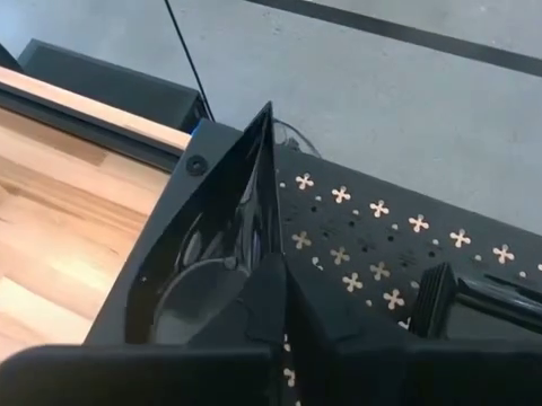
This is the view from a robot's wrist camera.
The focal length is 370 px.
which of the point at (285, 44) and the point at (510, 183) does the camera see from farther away Of the point at (285, 44) and the point at (510, 183), the more distant from the viewpoint is the point at (285, 44).
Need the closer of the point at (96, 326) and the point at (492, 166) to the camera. Comparing how far the point at (96, 326) and the point at (492, 166) are from the camera, the nearer is the point at (96, 326).
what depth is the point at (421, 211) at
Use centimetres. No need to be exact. Relative to the camera, the point at (421, 211) sits at a depth of 15 cm.
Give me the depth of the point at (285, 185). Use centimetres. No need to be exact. The estimated depth of the point at (285, 185) from the camera is 16 cm.
